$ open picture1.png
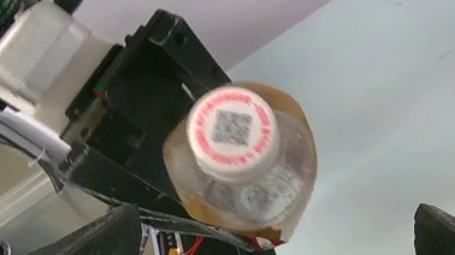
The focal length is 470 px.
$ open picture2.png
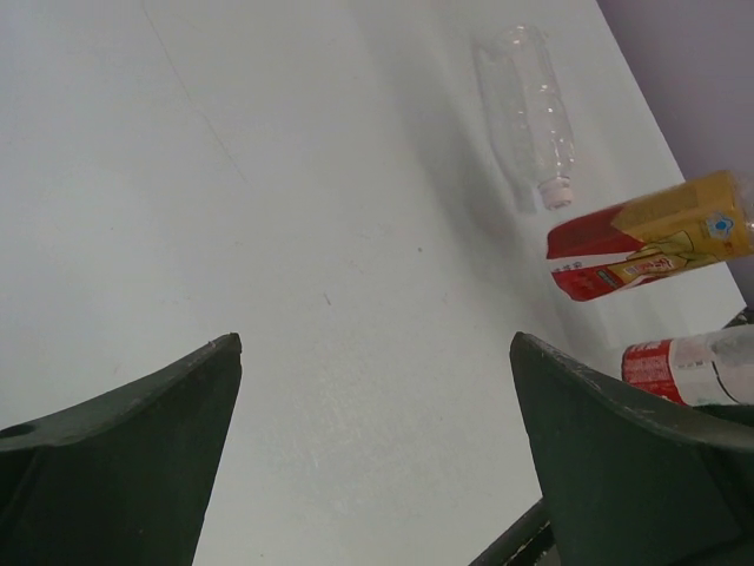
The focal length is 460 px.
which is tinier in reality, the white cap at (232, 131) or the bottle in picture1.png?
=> white cap
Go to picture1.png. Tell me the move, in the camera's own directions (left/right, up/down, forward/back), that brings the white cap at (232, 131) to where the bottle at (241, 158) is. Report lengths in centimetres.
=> right by 0.3, then down by 0.9, then back by 0.1
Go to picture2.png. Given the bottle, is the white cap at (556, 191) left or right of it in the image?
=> left
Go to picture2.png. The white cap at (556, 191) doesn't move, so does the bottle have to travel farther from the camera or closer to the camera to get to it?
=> farther
